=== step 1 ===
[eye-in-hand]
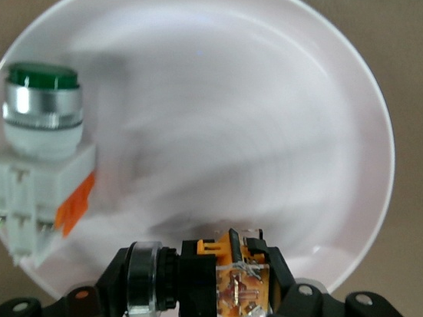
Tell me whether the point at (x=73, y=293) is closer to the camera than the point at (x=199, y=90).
Yes
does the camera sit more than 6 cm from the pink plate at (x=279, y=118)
Yes
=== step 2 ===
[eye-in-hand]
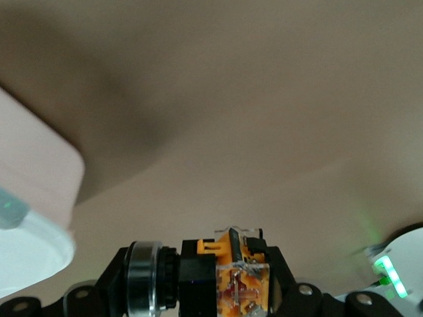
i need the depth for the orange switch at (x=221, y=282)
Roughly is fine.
Roughly 13 cm.
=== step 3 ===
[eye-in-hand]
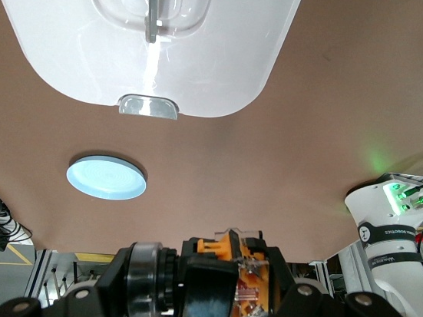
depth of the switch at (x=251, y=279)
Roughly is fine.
I'd estimate 13 cm.
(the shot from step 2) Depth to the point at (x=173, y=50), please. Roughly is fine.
The depth is 32 cm.
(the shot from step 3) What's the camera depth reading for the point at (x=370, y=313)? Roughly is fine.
Roughly 9 cm.
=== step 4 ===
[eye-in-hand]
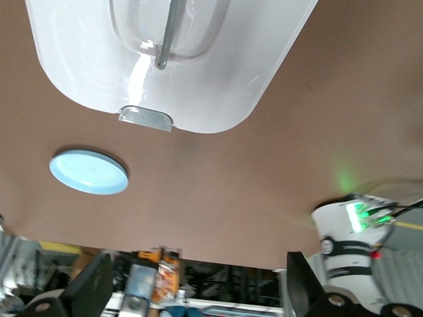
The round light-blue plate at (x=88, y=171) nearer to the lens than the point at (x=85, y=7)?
No
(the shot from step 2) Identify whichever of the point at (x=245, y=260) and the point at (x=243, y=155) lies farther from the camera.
The point at (x=243, y=155) is further.
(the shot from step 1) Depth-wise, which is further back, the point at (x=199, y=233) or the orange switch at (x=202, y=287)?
The point at (x=199, y=233), I'd say.
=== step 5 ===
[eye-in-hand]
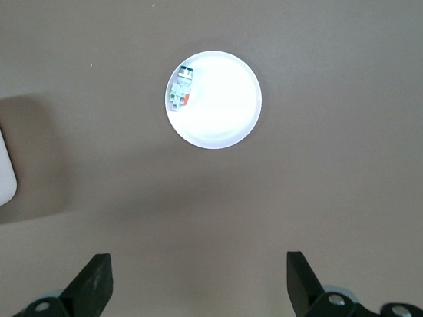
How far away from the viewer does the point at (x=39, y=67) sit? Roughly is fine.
59 cm or so.
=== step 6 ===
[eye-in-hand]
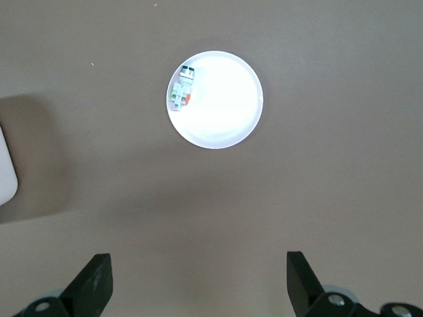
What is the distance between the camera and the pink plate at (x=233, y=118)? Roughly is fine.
Depth: 58 cm.
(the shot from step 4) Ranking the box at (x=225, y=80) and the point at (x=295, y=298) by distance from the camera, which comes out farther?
The box at (x=225, y=80) sits farther back.
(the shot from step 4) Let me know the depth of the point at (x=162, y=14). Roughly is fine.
Estimated at 26 cm.
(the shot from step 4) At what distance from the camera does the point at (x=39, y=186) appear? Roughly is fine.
The depth is 86 cm.
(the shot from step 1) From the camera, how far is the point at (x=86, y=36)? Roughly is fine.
Approximately 12 cm.
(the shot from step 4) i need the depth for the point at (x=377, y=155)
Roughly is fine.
66 cm or so.
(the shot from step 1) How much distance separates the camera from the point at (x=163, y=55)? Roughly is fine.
Its depth is about 13 cm.
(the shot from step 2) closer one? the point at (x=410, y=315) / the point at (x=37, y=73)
The point at (x=37, y=73) is closer to the camera.
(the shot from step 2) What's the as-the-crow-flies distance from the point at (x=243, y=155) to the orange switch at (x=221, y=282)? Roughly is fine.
It comes to 30 cm.
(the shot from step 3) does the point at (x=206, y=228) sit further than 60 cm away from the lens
Yes
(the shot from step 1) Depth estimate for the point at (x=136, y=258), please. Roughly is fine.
I'd estimate 13 cm.
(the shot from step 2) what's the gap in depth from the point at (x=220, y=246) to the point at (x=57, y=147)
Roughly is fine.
The point at (x=57, y=147) is 24 cm farther back.
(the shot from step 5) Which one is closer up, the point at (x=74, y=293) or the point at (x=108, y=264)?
The point at (x=74, y=293) is closer.
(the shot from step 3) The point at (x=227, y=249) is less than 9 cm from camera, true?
No
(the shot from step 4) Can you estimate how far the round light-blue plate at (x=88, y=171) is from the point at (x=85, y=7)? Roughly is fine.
57 cm
